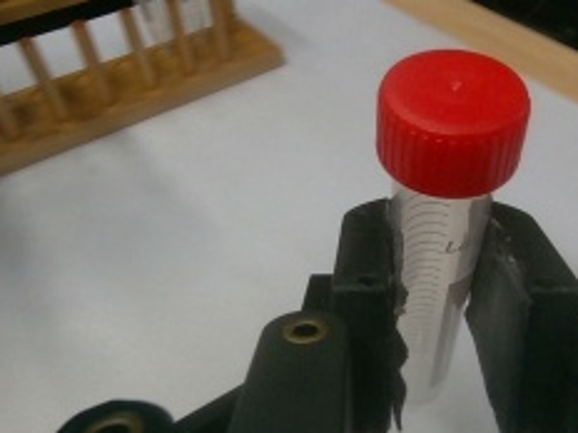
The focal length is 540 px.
Q1. Which one is less deep in the scene, the red-capped tube near (447, 207) or the surface at (237, 93)?
A1. Of the red-capped tube near (447, 207) and the surface at (237, 93), the shallower in depth is the red-capped tube near (447, 207).

Q2. What's the z-distance of the surface at (576, 260) from the camera?
A2. In this image, the depth of the surface at (576, 260) is roughly 27.7 cm.

Q3. The surface at (290, 227) closer than 50 cm to the lens? Write 1 for yes and 0 for no.
A3. 1

